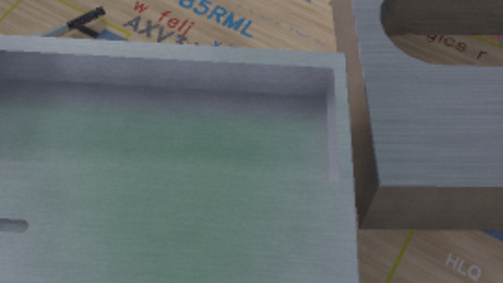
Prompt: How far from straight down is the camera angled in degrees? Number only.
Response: 32

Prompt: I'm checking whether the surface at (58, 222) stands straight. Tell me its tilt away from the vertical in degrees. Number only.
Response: 90

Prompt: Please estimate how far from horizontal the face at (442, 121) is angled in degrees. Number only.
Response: 0

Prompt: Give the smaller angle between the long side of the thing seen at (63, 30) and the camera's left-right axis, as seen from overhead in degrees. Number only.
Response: 36

